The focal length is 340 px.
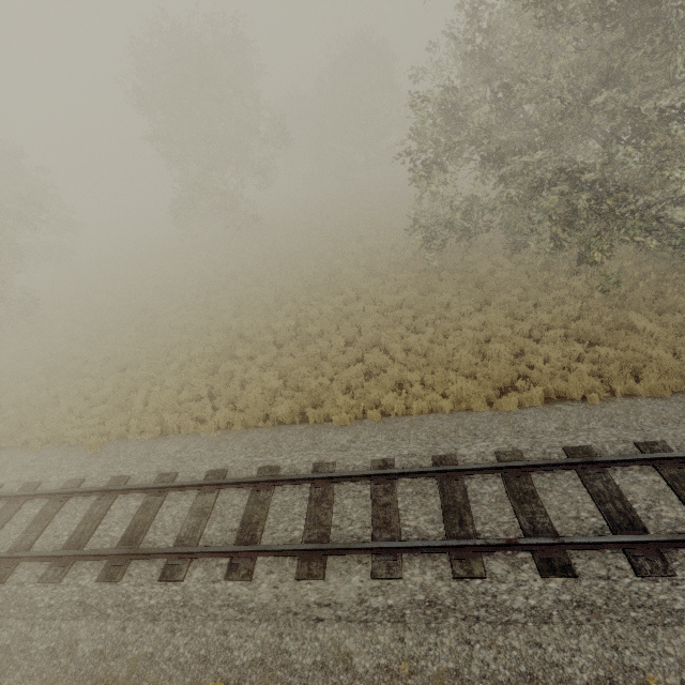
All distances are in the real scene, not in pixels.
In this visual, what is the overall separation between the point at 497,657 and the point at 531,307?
36.2ft

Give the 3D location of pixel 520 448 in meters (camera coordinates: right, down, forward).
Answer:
(3.96, 2.37, 7.61)

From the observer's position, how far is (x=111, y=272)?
28984mm

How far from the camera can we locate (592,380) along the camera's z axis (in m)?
9.16

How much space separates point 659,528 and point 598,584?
5.29 feet

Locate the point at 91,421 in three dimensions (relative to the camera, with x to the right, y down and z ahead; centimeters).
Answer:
(-872, 273, 1190)

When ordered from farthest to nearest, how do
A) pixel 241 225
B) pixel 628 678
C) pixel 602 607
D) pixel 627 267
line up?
pixel 241 225
pixel 627 267
pixel 602 607
pixel 628 678

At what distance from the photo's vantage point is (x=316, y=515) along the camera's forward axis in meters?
7.14

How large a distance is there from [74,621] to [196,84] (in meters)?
29.1

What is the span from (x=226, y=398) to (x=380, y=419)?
571cm

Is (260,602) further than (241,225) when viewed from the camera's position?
No

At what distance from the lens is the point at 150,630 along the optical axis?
6.12 meters

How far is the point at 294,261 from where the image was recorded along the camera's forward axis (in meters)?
22.1

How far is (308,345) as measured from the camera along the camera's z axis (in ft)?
45.8

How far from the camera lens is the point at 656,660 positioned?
469cm

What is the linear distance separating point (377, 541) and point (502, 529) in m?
2.31

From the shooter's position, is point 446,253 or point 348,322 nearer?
point 348,322

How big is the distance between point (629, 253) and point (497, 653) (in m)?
15.8

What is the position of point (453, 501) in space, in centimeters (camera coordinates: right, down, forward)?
(221, 318, 685)

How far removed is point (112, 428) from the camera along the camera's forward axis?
37.2ft

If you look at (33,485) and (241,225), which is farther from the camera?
(241,225)

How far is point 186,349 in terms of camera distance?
14617 mm

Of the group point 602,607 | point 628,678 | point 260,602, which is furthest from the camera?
point 260,602
